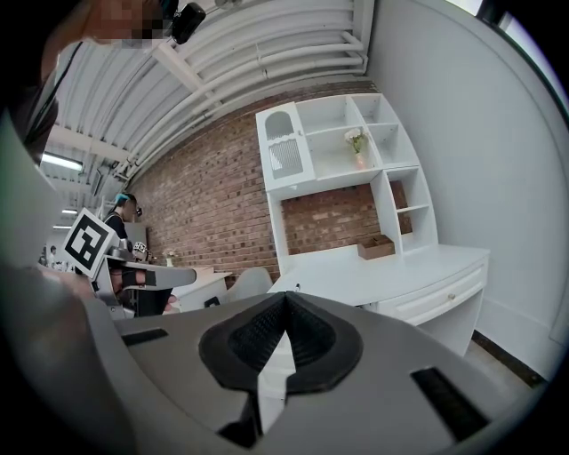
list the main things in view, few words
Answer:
Desk with hutch, flower vase, brown box, chair, people, gripper
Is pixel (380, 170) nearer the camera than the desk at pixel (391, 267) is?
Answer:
No
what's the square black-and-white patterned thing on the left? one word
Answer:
Marker
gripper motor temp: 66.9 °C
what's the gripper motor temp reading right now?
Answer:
The gripper motor temperature reads 66.9 °C.
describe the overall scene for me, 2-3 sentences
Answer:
A wrist or hand-held gripper camera with a fisheye view looks at a white desk with a hutch against a brick wall. A vase of flowers sits on a shelf and a brown box rests on the desktop. People and other furniture are visible in the background on the left, under a white ceiling with exposed pipes.
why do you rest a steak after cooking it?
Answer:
Resting lets the juices redistribute so less runs out when you cut it.
